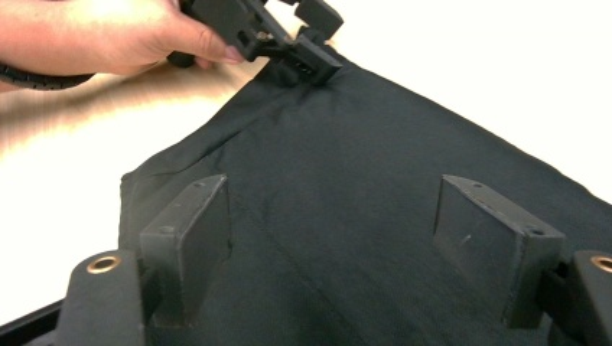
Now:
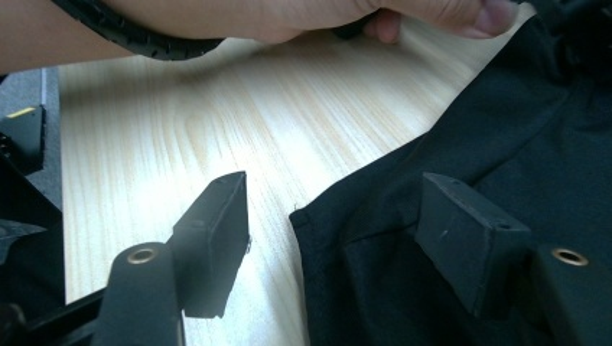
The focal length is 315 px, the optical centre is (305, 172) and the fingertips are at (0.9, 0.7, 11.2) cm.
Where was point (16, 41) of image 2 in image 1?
out of view
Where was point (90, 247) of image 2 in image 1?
out of view
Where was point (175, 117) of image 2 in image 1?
[62, 128]
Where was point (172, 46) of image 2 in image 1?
[48, 81]
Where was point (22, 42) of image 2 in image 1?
out of view
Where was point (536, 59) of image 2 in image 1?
[275, 74]
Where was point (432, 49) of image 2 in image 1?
[236, 71]
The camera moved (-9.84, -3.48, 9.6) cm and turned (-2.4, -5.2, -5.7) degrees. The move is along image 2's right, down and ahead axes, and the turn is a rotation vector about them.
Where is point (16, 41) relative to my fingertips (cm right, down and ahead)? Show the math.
Match in image 1: out of view, so can't triangulate
Depth by eye ≈ 14.4 cm
Right of the camera = (x − centre x) × depth ÷ focal length = (16 − 305) × 14.4 ÷ 315 = -13.2 cm
Down from the camera = (y − centre y) × depth ÷ focal length = (41 − 172) × 14.4 ÷ 315 = -6.0 cm
From the fingertips = (right, down, depth) − fingertips = (-13.2, -6.0, 14.4) − (0.9, 0.7, 11.2) = (-14.1, -6.7, 3.2) cm
Would closing now pinch that exact spot? no
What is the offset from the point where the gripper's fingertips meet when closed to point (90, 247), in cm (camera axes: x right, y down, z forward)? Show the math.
Match in image 1: out of view, so can't triangulate
Depth by eye ≈ 13.5 cm
Right of the camera = (x − centre x) × depth ÷ focal length = (90 − 305) × 13.5 ÷ 315 = -9.2 cm
Down from the camera = (y − centre y) × depth ÷ focal length = (247 − 172) × 13.5 ÷ 315 = 3.2 cm
From the fingertips = (right, down, depth) − fingertips = (-9.2, 3.2, 13.5) − (0.9, 0.7, 11.2) = (-10.1, 2.5, 2.3) cm
Would closing now pinch that exact spot? no
